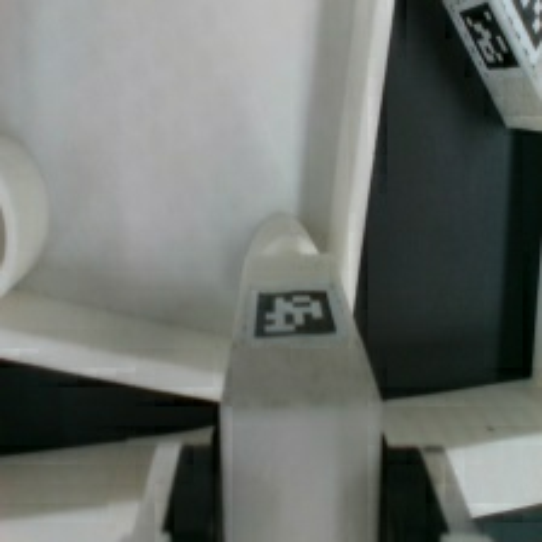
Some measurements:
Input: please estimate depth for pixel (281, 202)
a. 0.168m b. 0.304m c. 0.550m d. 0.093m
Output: a. 0.168m
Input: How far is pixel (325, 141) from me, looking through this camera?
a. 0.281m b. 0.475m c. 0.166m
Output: c. 0.166m
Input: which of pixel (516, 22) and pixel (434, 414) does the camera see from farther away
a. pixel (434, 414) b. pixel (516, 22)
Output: a. pixel (434, 414)
